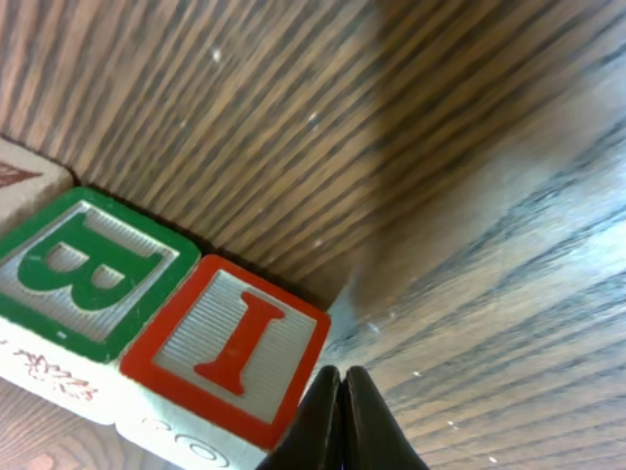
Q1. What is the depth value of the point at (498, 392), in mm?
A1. around 94 millimeters

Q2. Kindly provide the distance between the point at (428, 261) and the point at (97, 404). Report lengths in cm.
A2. around 6.9 centimeters

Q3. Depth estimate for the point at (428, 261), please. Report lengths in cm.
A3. around 7.6 centimeters

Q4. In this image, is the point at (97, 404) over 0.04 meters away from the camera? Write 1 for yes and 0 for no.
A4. 1

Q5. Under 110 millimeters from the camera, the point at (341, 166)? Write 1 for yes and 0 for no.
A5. 1

